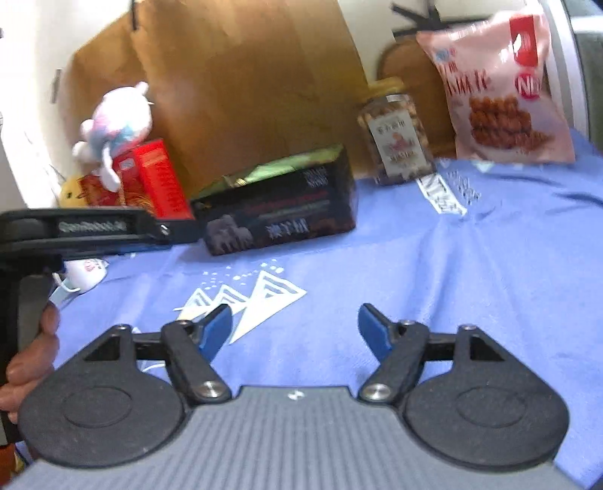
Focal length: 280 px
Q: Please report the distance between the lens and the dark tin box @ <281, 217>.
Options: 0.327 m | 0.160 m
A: 0.327 m
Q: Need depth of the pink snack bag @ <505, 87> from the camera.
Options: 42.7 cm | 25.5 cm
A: 25.5 cm
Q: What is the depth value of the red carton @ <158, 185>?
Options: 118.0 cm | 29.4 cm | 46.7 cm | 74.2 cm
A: 46.7 cm
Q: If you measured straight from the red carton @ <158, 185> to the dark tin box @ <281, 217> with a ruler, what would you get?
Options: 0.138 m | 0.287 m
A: 0.287 m
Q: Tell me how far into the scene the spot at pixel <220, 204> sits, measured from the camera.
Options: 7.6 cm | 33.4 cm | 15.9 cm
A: 33.4 cm
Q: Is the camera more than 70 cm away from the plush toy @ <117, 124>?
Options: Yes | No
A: No
